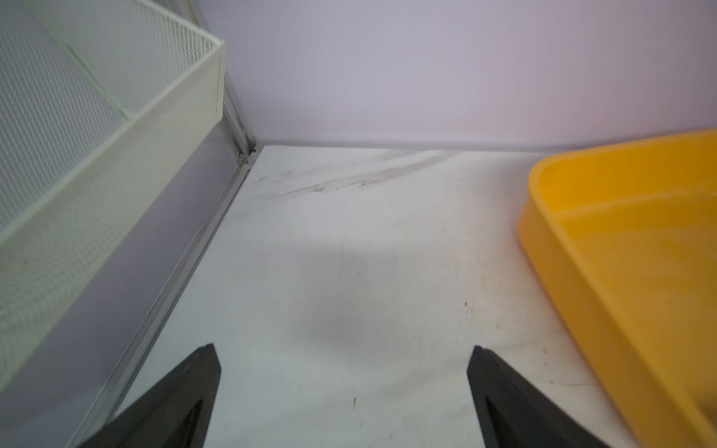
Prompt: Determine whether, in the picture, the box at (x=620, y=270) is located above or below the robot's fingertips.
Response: above

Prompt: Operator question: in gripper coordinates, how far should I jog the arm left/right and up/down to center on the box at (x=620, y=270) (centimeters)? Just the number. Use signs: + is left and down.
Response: (-25.2, 5.9)

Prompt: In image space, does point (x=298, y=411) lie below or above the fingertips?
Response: below

